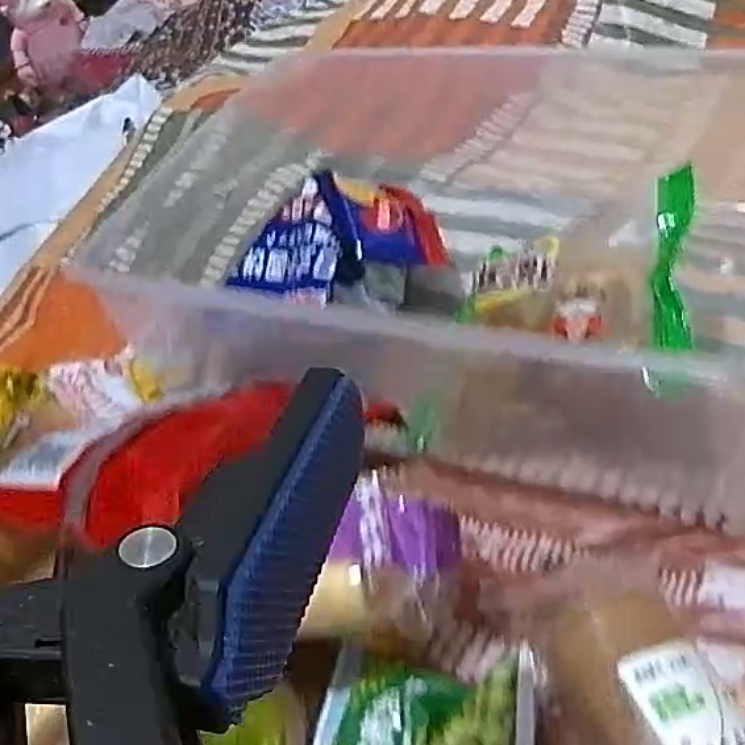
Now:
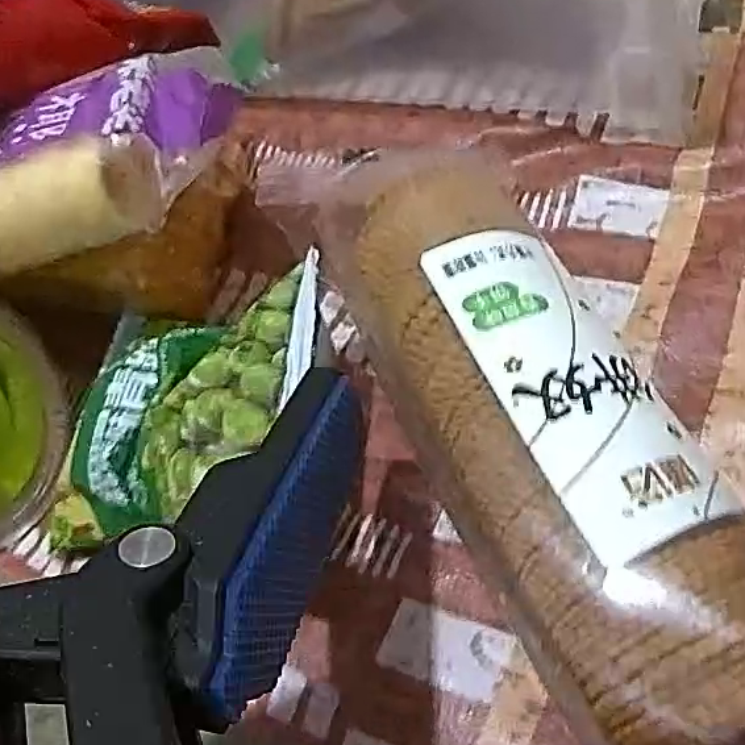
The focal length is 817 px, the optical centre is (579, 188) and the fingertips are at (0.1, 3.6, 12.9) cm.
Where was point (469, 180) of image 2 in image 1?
[638, 595]
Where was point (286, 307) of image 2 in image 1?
[508, 684]
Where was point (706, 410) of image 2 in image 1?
out of view
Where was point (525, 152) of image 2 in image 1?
[664, 539]
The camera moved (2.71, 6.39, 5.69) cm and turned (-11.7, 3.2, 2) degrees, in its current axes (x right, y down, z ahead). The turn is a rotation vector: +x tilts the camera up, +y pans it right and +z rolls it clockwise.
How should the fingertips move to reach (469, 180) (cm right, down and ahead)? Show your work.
Match in image 1: (638, 595)
Lens distortion: too large to triangulate
Depth ≈ 14.6 cm
Right of the camera = (x − centre x) × depth ÷ focal length = (469 − 579) × 14.6 ÷ 817 = -2.0 cm
Down from the camera = (y − centre y) × depth ÷ focal length = (180 − 188) × 14.6 ÷ 817 = -0.1 cm
Offset = (right, down, depth) − fingertips = (-2.0, -0.1, 14.6) − (0.1, 3.6, 12.9) = (-2.1, -3.7, 1.7) cm
Between the fingers? no
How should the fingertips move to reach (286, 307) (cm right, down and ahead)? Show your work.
Match in image 1: (508, 684)
Lens distortion: significant, but it mostly cancels in the depth
Without the rotation = (508, 684) rotated by (11.7, -3.2, -2) degrees = (484, 483)
Shift in x = 484 − 286 = 198 px
Pixels from centre = 484 − 579 = -95 px
Depth = (focal length × move right − pixels from centre × move ahead) ÷ shift = (817 × 2.71 − (-95) × 5.69) ÷ 198 = (2214.07 − (-540.55)) ÷ 198 = 2754.62 ÷ 198 = 13.9 cm
Right of the camera ≈ -5.3 cm
Down from the camera ≈ 2.1 cm
Offset = (right, down, depth) − fingertips = (-5.3, 2.1, 13.9) − (0.1, 3.6, 12.9) = (-5.4, -1.5, 1.0) cm
Between the fingers? no
